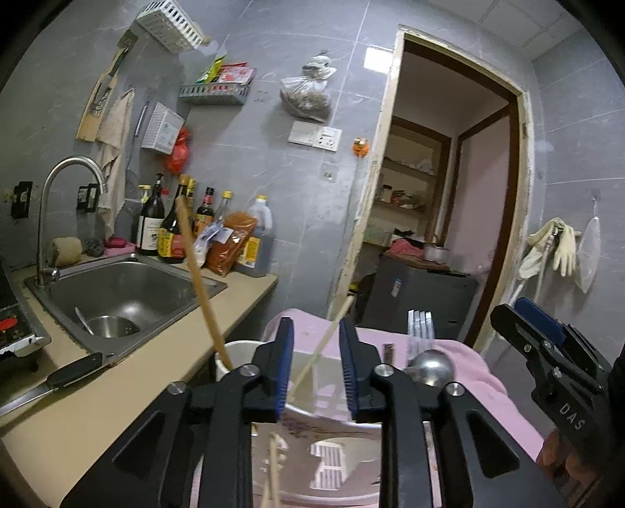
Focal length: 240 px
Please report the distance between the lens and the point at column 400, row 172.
about 200.9 cm

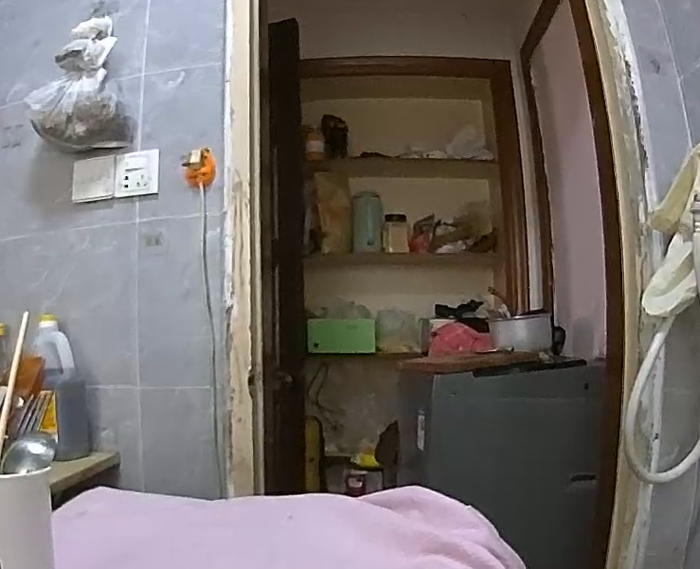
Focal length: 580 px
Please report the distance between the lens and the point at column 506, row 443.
about 127.6 cm

